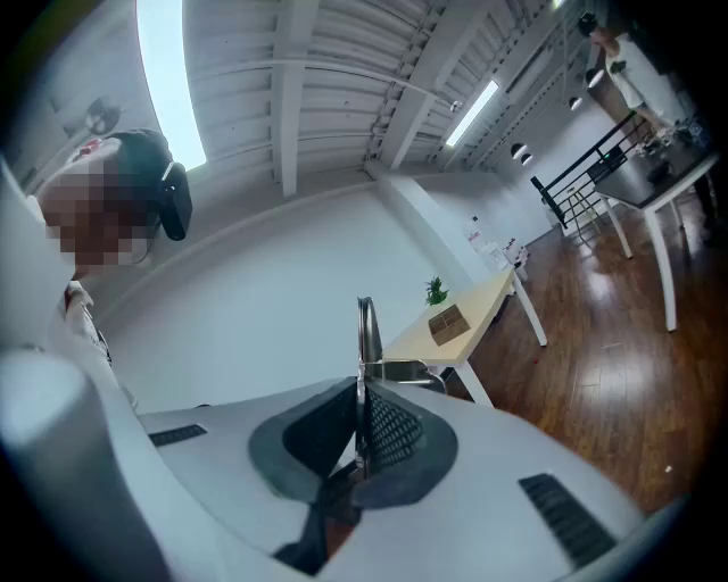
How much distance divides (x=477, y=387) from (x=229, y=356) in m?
1.691

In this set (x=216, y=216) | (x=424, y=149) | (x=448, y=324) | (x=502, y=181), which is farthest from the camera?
(x=502, y=181)

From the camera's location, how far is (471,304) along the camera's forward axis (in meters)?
0.997

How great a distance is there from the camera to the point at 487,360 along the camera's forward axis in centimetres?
136.4

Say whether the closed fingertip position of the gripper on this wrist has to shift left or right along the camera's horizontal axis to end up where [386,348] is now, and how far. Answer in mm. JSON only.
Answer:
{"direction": "right", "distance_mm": 224}

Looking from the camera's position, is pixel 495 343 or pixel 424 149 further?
pixel 424 149

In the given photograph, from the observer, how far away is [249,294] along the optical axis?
4.443 ft

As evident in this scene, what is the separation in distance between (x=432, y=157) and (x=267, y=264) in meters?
3.620

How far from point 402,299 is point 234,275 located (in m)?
1.640

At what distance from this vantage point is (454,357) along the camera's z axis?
0.626m

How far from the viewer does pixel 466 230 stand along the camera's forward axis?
216.1 cm

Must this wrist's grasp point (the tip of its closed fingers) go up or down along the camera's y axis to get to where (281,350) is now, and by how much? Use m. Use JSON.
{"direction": "down", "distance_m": 0.425}

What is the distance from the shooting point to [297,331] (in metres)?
1.379

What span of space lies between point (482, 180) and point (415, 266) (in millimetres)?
4137

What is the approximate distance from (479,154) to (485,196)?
45.16 inches

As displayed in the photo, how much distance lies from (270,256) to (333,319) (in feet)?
2.826

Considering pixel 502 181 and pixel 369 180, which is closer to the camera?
pixel 369 180

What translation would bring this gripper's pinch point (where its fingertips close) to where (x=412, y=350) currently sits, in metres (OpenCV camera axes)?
(0.323, 0.311, 0.909)

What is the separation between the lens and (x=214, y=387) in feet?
3.383

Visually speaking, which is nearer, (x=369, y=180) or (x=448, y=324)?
(x=448, y=324)

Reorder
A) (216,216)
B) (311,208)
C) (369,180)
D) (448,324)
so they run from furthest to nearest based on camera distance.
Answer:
(369,180)
(311,208)
(216,216)
(448,324)

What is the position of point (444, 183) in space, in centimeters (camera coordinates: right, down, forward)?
(161.3, -213.2, 283.9)

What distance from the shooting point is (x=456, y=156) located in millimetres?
3045

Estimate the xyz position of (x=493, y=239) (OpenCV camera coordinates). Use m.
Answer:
(2.526, -1.024, 2.754)

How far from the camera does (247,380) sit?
44.88 inches

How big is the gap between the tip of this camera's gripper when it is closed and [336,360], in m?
1.399

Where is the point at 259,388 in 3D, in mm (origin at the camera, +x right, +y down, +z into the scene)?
(-811, 765, 1149)
